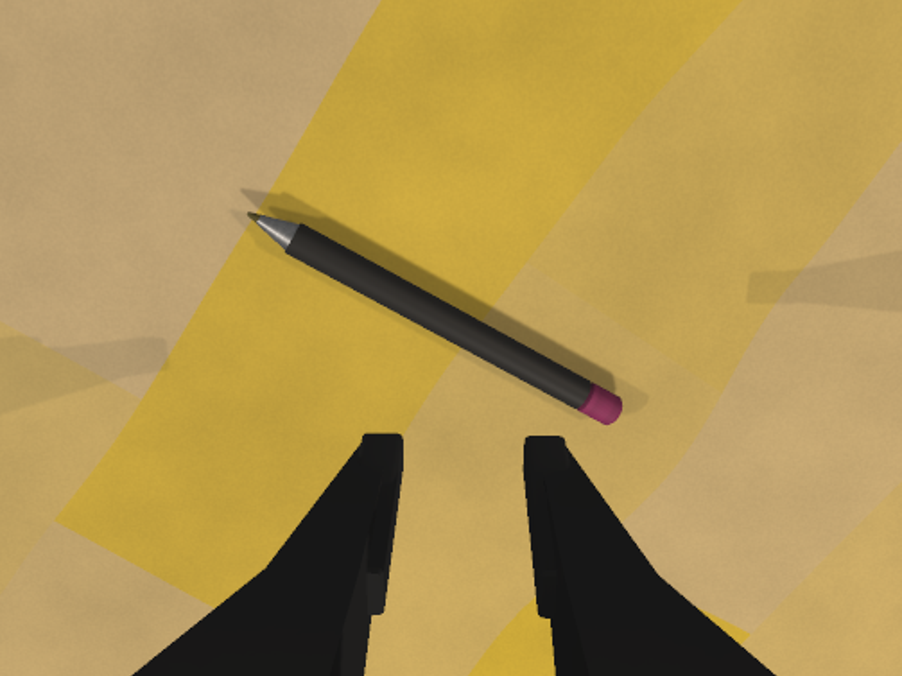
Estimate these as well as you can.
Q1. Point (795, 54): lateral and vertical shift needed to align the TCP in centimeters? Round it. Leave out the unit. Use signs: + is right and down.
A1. [7, -5]

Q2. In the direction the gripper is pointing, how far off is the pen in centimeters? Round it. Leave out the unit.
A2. 6

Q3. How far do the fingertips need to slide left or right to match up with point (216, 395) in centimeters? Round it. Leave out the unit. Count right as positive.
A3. -6

